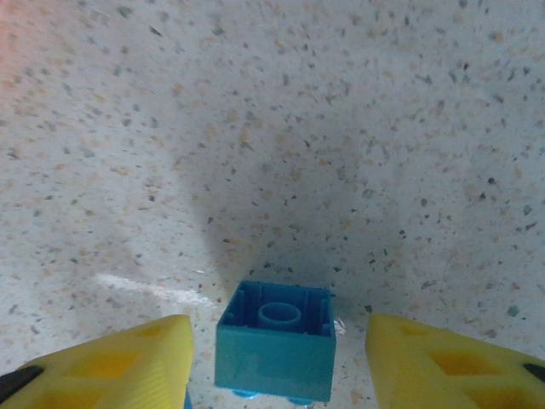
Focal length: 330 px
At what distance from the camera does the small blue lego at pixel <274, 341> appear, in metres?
Around 0.086m
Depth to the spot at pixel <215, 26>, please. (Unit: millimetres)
Around 104mm
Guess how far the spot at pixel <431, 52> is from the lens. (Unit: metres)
Around 0.098m
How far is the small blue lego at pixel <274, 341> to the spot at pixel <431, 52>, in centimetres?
Around 9.4cm
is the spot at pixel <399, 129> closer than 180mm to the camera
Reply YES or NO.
YES
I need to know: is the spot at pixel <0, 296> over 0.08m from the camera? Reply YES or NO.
YES
